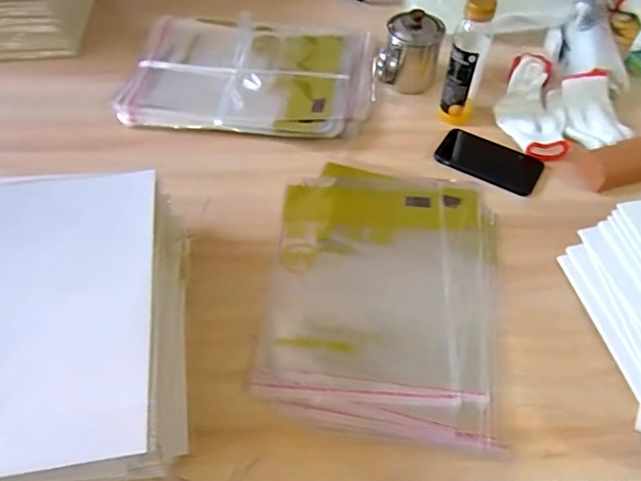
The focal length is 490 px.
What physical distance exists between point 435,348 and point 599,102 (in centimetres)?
49.1

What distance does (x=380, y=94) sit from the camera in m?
0.820

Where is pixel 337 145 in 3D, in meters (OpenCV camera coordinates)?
(0.026, -0.134, 0.737)

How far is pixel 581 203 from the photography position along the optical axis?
666 millimetres

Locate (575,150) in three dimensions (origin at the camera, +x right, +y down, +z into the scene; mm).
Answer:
(367, -126, 704)

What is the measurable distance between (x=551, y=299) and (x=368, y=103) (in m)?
0.410

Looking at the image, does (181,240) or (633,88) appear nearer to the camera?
(181,240)

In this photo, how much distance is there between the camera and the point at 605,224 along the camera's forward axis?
55.7cm

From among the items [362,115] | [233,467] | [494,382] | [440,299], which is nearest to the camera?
[233,467]

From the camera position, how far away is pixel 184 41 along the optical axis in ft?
2.909

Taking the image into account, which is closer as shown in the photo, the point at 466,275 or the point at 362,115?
the point at 466,275

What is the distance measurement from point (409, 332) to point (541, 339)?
0.151 m

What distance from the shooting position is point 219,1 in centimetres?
95.8

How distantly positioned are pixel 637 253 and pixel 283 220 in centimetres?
42.4

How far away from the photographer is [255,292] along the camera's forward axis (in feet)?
1.927

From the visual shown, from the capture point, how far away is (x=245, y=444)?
485mm

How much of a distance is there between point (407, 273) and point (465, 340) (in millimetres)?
109

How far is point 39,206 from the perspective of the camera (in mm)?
487

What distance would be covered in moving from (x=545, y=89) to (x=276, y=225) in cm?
49.9

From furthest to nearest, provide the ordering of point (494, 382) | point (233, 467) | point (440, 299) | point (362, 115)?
point (362, 115) > point (440, 299) > point (494, 382) > point (233, 467)

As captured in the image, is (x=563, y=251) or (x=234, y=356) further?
(x=563, y=251)

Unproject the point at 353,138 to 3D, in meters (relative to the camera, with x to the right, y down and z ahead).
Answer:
(0.051, -0.148, 0.748)

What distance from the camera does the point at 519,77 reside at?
31.37 inches
